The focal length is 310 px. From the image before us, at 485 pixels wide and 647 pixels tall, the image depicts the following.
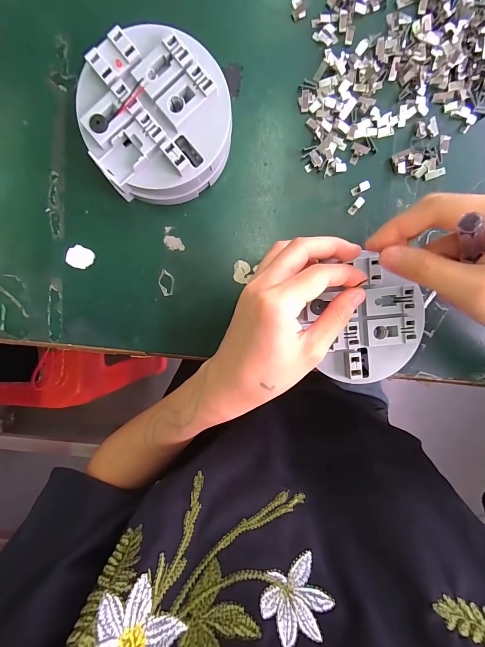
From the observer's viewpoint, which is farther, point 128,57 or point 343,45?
point 343,45

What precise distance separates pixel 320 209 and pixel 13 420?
1.200m

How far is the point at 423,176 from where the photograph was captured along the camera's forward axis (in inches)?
9.87

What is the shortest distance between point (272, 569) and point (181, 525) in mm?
60

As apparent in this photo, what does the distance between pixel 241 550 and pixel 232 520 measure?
1.8cm

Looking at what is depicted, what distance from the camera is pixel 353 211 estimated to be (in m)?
0.251

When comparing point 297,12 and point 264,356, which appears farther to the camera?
point 297,12

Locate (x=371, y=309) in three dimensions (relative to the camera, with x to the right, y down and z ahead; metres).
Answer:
(0.100, -0.011, 0.239)

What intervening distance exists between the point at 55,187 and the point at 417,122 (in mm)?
291

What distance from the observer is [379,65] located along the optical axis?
0.789 ft

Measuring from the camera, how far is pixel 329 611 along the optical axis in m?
0.165

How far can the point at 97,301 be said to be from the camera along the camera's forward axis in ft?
0.812

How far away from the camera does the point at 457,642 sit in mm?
156

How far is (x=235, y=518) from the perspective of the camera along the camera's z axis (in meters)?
0.202

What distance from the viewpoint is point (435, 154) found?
0.808 feet

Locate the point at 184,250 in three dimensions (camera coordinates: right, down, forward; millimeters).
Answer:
(-47, -59, 250)

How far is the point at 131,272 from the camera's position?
24.8 cm

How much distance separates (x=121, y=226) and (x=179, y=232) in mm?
46

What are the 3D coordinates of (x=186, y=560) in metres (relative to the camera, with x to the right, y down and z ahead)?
(-0.033, 0.139, 0.181)

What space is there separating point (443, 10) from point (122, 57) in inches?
9.65

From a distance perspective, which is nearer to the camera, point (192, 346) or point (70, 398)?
point (192, 346)

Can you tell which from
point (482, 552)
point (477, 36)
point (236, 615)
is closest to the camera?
point (236, 615)

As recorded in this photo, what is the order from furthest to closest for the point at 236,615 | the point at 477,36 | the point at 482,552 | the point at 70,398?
the point at 70,398, the point at 477,36, the point at 482,552, the point at 236,615
